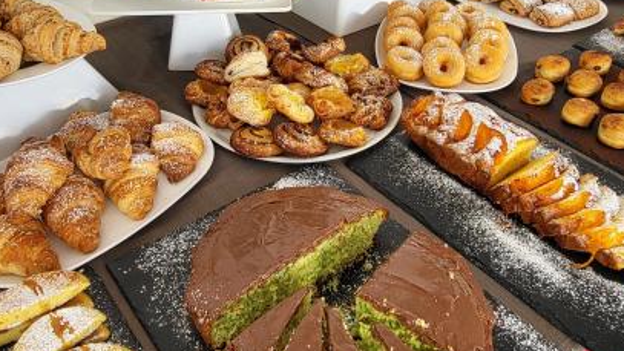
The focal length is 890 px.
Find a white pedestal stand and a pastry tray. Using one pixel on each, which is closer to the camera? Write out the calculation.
White pedestal stand: at (187, 20), depth: about 135.3 cm
Pastry tray: at (520, 250), depth: about 106.6 cm
Comparison: 106.6 < 135.3
Answer: pastry tray
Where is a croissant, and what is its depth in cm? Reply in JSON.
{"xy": [13, 246], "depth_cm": 97.9}
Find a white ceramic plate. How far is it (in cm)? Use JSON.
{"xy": [68, 256], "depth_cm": 103.2}
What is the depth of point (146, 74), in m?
1.382
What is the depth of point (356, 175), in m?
1.188
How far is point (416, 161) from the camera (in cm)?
119.6
